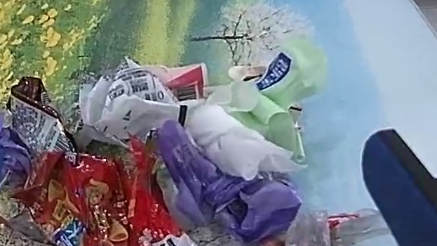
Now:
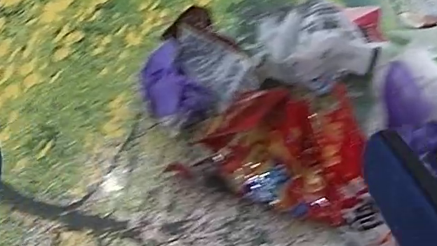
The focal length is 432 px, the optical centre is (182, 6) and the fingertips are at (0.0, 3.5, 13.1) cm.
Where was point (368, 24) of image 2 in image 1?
[192, 82]
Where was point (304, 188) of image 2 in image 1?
[103, 238]
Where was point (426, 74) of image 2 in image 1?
[214, 130]
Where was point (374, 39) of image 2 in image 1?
[194, 95]
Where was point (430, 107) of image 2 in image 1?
[216, 161]
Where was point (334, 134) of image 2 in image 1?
[133, 190]
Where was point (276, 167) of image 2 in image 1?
[74, 220]
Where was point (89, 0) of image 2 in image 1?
out of view
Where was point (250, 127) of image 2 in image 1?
[48, 184]
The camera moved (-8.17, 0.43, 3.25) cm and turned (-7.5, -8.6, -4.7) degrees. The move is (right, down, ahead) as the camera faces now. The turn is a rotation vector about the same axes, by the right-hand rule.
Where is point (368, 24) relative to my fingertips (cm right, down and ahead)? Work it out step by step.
Same point in image 1: (192, 82)
Lens distortion: too large to triangulate
Depth by eye ≈ 29.1 cm
Right of the camera ≈ 13.4 cm
Down from the camera ≈ 1.3 cm
Offset = (right, down, depth) − fingertips = (13.4, 1.3, 29.1) − (0.0, 3.5, 13.1) = (13.4, -2.2, 16.0) cm
Would closing now pinch that exact spot? no
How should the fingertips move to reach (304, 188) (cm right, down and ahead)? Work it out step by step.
Same point in image 1: (103, 238)
Lens distortion: too large to triangulate
Depth by eye ≈ 19.8 cm
Right of the camera ≈ 6.1 cm
Down from the camera ≈ 9.1 cm
Offset = (right, down, depth) − fingertips = (6.1, 9.1, 19.8) − (0.0, 3.5, 13.1) = (6.1, 5.6, 6.7) cm
Would closing now pinch that exact spot? no
